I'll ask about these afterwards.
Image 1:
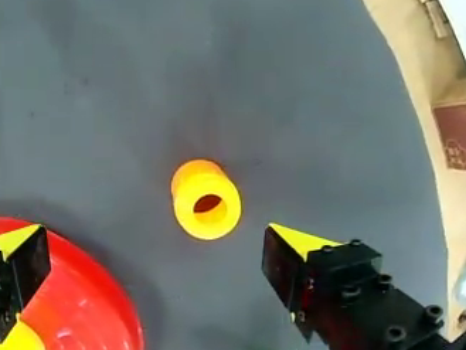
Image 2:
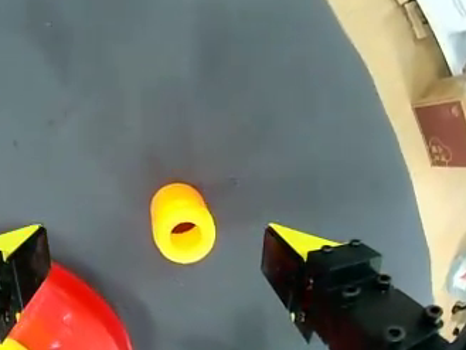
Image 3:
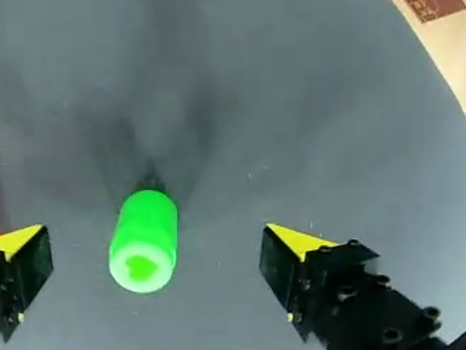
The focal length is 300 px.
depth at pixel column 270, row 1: 13.6 cm
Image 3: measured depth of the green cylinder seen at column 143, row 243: 9.6 cm
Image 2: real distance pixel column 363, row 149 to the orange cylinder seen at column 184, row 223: 14.0 cm
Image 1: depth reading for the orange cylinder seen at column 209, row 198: 13.5 cm
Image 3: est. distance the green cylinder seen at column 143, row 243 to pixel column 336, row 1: 15.5 cm
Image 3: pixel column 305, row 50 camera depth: 14.5 cm
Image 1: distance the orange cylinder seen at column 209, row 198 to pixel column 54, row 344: 14.6 cm
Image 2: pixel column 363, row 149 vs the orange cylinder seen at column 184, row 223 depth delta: 6.5 cm
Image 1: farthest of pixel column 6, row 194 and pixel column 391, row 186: Pixel column 391, row 186
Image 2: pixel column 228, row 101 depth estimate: 17.8 cm
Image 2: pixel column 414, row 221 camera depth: 22.8 cm
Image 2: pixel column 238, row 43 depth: 17.5 cm
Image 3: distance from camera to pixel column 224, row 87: 14.1 cm
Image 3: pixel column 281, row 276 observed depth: 10.0 cm
